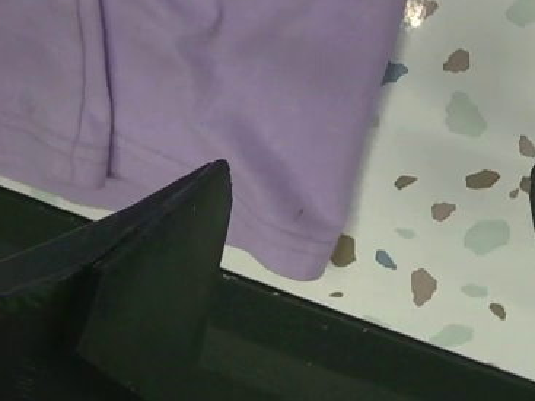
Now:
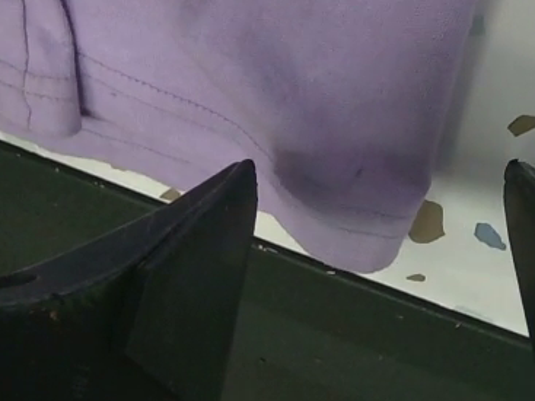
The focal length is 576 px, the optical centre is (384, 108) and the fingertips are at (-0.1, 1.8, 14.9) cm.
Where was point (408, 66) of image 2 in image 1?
[334, 144]
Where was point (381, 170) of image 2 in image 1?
[316, 209]
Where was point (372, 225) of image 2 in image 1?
[307, 246]
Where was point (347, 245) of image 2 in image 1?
[290, 260]
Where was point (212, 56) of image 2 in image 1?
[210, 136]
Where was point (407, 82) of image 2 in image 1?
[333, 154]
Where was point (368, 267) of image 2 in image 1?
[303, 276]
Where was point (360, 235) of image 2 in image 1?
[299, 253]
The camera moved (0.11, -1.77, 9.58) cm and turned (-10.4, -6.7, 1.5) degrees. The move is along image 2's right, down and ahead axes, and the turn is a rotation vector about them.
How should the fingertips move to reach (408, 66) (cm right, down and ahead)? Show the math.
In image 1: (334, 144)
Lens distortion: small
Without the rotation = (334, 144) rotated by (10.4, 6.7, -1.5) degrees = (401, 39)
Disparity in y = 39 - 66 = -27 px
Pixels from centre = 39 - 108 = -69 px
Depth = (focal length * move down - pixels from centre * move ahead) / disparity = (576 * (-1.77) - (-69) * 9.58) / (-27) = (-1019.52 - (-661.02)) / (-27) = -358.5 / (-27) = 13.3 cm
Right of the camera = (x - centre x) * depth / focal length = (408 - 384) * 13.3 / 576 = 0.6 cm
Down from the camera = (y - centre y) * depth / focal length = (66 - 108) * 13.3 / 576 = -1.0 cm
From the fingertips = (right, down, depth) - fingertips = (0.6, -1.0, 13.3) - (-0.1, 1.8, 14.9) = (0.7, -2.8, -1.6) cm
Would the fingertips close on that exact spot? no
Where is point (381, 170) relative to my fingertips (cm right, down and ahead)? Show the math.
In image 1: (316, 209)
Lens distortion: small
Without the rotation = (316, 209) rotated by (10.4, 6.7, -1.5) degrees = (386, 104)
Disparity in y = 104 - 170 = -66 px
Pixels from centre = 104 - 108 = -4 px
Depth = (focal length * move down - pixels from centre * move ahead) / disparity = (576 * (-1.77) - (-4) * 9.58) / (-66) = (-1019.52 - (-38.32)) / (-66) = -981.2 / (-66) = 14.9 cm
Right of the camera = (x - centre x) * depth / focal length = (381 - 384) * 14.9 / 576 = -0.1 cm
Down from the camera = (y - centre y) * depth / focal length = (170 - 108) * 14.9 / 576 = 1.6 cm
From the fingertips = (right, down, depth) - fingertips = (-0.1, 1.6, 14.9) - (-0.1, 1.8, 14.9) = (0.0, -0.2, 0.0) cm
Would the fingertips close on that exact spot? yes
